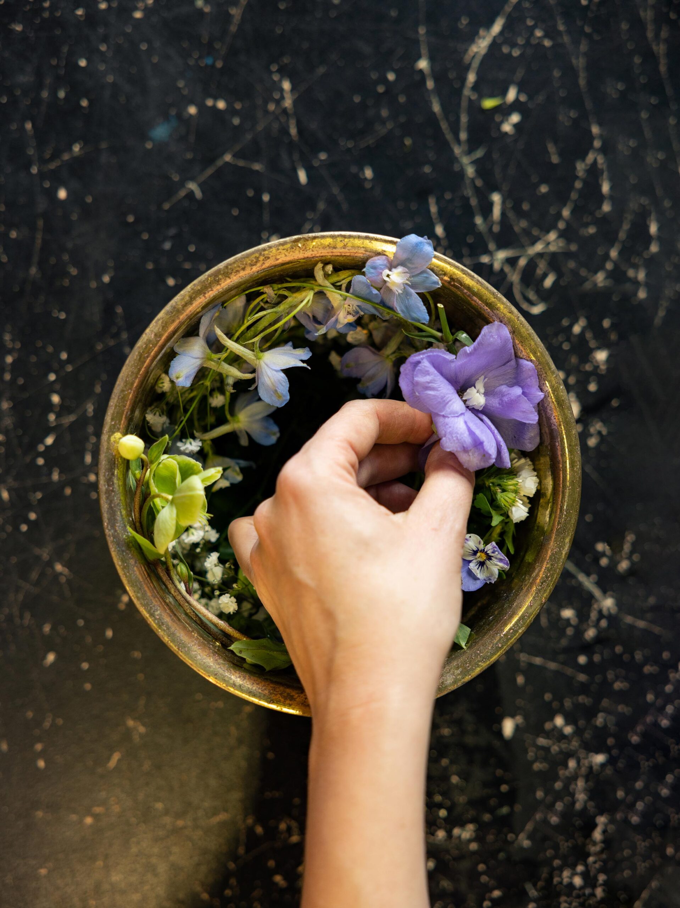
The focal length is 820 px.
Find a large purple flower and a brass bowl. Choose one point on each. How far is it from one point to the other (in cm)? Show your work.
Large purple flower: pixel (478, 398), depth ≈ 36.8 cm
Brass bowl: pixel (466, 312), depth ≈ 39.3 cm
Difference in the image plane ≈ 4.3 cm
Depth difference = 39.3 - 36.8 = 2.5 cm
Total distance = sqrt(difference in the image plane^2 + depth difference^2) = sqrt(4.3^2 + 2.5^2) = 5.0 cm
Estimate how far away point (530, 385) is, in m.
0.370
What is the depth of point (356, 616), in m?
0.324
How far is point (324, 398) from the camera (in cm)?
45.3
